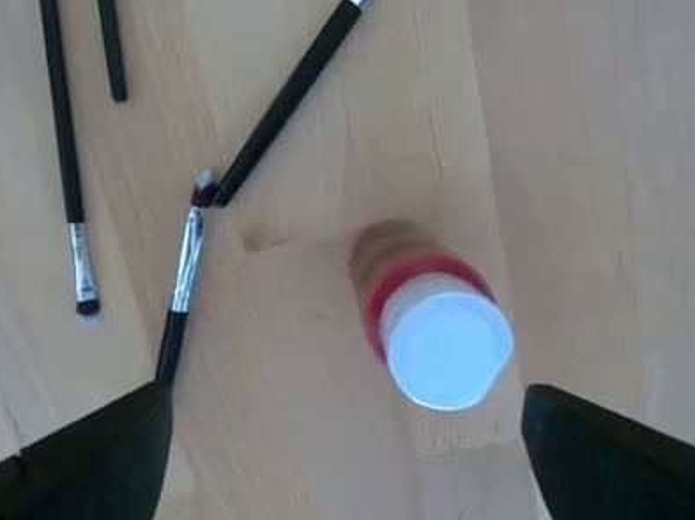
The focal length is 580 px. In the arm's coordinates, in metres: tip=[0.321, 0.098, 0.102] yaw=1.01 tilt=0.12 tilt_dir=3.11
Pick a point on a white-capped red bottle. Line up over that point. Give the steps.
White-capped red bottle: at (439, 338)
Where the gripper would land: (346, 282)
Offset right in the image ~ 0.018 m
Offset up in the image ~ 0.009 m, ignoring height (the point only appears below the landing spot because of the viewpoint)
Image right, in the arm's axes = (cos(yaw), sin(yaw)) = (cos(1.01), sin(1.01)) = (0.532, 0.847)
Image up, in the arm's axes = (-sin(yaw), cos(yaw)) = (-0.847, 0.532)
Move = offset right * image right + offset up * image up = 0.018 * (0.532, 0.847) + 0.009 * (-0.847, 0.532) = (0.002, 0.020) m
New position = tip + move = (0.321, 0.098) + (0.002, 0.020) = (0.323, 0.118) m
Length of the move = sqrt(0.002**2 + 0.020**2) = 0.02010 m
Lined up to begin with (within 0.02 m)? 0.02010 >= 0.02, so no
